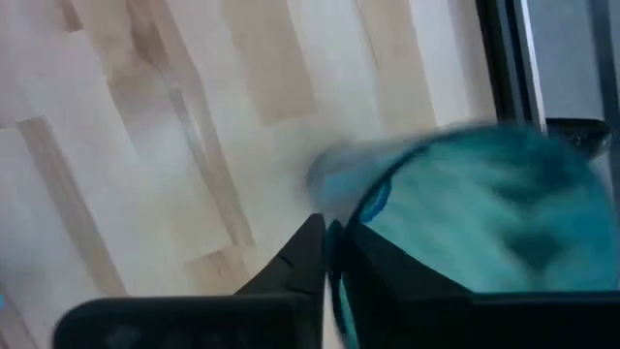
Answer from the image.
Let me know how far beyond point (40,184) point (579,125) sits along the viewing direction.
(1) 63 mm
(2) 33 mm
(2)
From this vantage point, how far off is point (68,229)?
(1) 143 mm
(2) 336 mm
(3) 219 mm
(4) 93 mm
(3)
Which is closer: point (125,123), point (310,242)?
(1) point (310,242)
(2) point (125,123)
(1)
